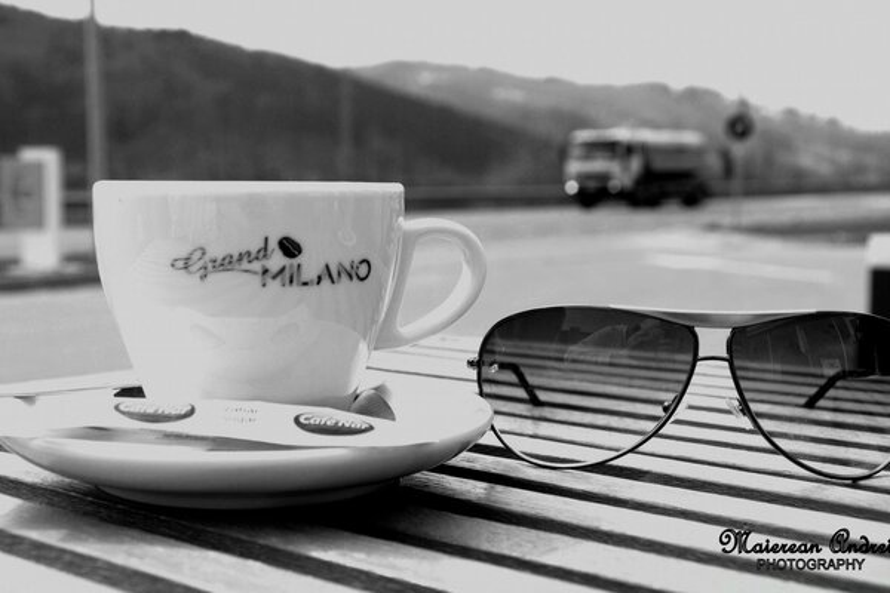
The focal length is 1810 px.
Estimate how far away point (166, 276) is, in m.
0.497
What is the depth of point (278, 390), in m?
0.513
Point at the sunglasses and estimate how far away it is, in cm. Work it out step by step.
Position in the image: (651, 375)
Edges: (476, 375), (889, 390)
Apparent span = sqrt((889 - 476)^2 + (390 - 375)^2) = 413 px
Physical span ≈ 12.7 cm
Depth = focal length * physical span / apparent span = 1810 * 12.7 / 413 = 55.7 cm
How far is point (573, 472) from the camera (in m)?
0.516
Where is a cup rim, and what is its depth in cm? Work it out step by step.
Position in the image: (241, 189)
Edges: (92, 189), (404, 189)
Apparent span = 404 - 92 = 312 px
Physical span ≈ 8.5 cm
Depth = focal length * physical span / apparent span = 1810 * 8.5 / 312 = 49.3 cm
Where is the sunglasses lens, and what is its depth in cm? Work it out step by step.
Position in the image: (582, 380)
Edges: (484, 395), (693, 363)
Apparent span = sqrt((693 - 484)^2 + (395 - 363)^2) = 211 px
Physical span ≈ 6.7 cm
Depth = focal length * physical span / apparent span = 1810 * 6.7 / 211 = 57.5 cm
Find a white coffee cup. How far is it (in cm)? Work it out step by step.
Position in the image: (266, 285)
Edges: (103, 282), (479, 288)
Apparent span = sqrt((479 - 103)^2 + (288 - 282)^2) = 376 px
Physical span ≈ 10.5 cm
Depth = focal length * physical span / apparent span = 1810 * 10.5 / 376 = 50.5 cm
